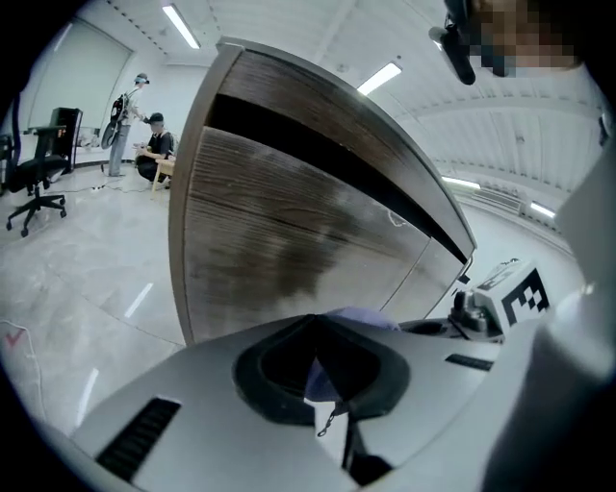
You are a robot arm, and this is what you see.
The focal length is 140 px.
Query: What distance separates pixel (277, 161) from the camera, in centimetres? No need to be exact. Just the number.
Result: 12
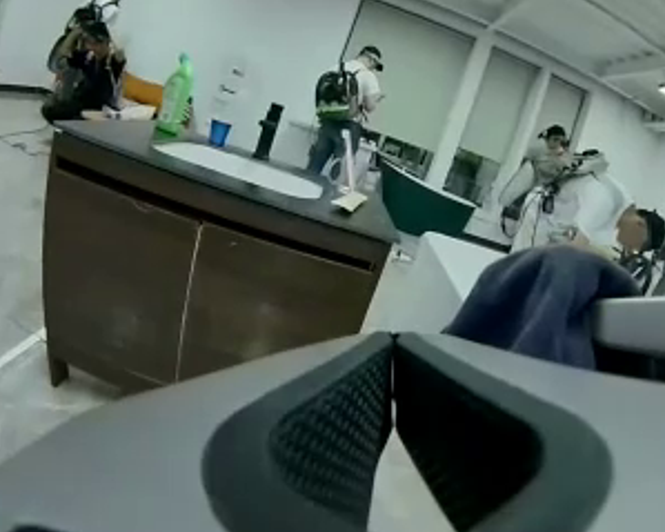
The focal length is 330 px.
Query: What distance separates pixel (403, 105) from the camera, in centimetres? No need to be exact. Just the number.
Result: 379
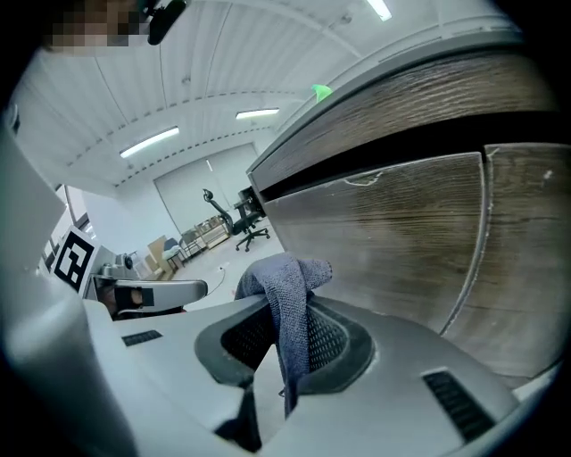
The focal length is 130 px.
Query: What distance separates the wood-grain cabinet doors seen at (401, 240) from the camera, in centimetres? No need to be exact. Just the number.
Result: 14
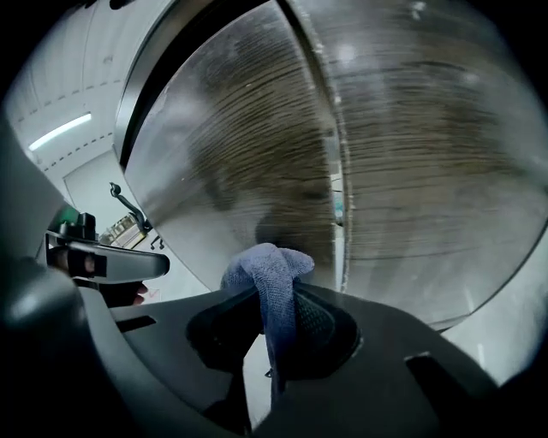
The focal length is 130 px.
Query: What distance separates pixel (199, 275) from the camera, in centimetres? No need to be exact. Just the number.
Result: 29
